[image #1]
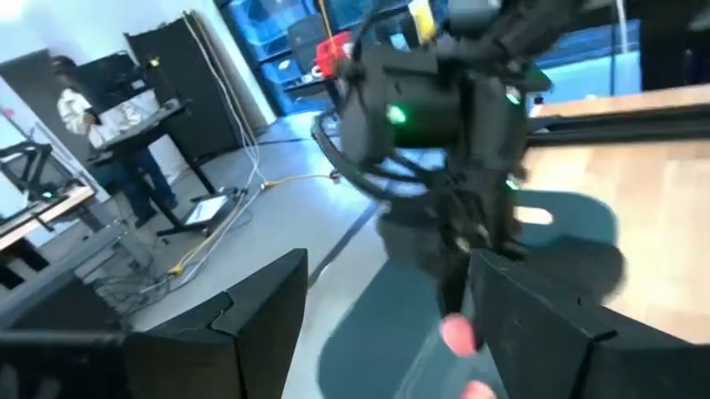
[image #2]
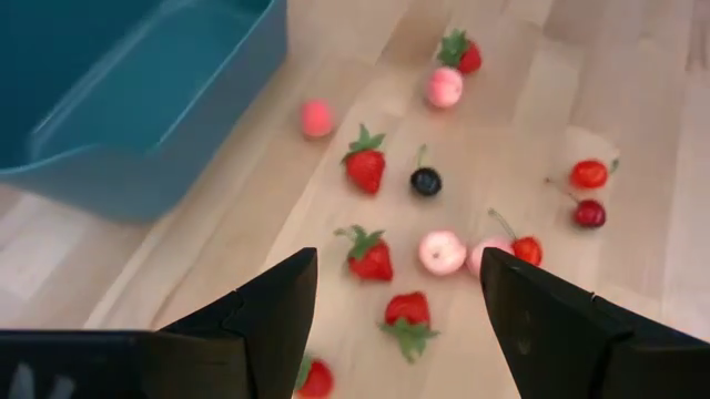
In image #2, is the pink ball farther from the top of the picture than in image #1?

No

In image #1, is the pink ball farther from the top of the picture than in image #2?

Yes

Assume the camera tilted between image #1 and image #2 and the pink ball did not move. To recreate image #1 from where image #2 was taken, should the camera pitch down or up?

Up

